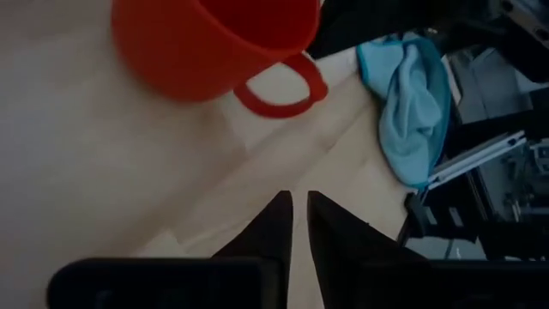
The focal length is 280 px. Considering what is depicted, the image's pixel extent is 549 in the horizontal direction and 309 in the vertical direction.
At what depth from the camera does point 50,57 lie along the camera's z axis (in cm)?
14.3

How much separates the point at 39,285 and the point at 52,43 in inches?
4.78

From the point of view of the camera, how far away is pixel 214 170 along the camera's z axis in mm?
195

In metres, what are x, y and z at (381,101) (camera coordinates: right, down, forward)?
(0.136, -0.072, 0.359)

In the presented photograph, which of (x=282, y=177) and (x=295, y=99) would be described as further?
(x=295, y=99)

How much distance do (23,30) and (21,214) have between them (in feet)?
0.298

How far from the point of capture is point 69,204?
0.460ft

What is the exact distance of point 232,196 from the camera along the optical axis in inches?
7.95

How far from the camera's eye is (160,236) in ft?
0.546

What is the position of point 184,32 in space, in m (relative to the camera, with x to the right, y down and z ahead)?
(-0.037, -0.051, 0.113)

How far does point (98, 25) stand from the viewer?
6.30 inches

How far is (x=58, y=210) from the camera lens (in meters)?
0.137

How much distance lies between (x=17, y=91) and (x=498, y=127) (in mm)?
537

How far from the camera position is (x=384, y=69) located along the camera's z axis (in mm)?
334

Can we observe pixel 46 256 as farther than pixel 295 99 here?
No

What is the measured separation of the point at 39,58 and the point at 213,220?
131mm

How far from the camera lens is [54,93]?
5.60 inches

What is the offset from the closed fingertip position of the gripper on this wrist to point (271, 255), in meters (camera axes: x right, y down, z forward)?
(-0.011, 0.002, -0.050)

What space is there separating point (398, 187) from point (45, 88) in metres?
0.359

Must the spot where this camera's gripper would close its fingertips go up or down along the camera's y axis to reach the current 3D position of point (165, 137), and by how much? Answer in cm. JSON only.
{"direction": "up", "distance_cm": 3.1}

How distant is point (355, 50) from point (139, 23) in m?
0.273

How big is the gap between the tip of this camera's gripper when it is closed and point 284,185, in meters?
0.126

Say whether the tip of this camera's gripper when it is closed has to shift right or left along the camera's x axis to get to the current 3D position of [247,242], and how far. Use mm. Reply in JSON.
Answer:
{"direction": "left", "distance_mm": 17}

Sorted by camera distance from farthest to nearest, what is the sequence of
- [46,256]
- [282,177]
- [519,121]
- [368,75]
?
[519,121], [368,75], [282,177], [46,256]

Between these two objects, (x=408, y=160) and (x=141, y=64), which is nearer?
(x=141, y=64)

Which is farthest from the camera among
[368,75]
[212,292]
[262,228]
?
[368,75]

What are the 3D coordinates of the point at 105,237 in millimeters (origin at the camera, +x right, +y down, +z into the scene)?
(-92, 43, 148)
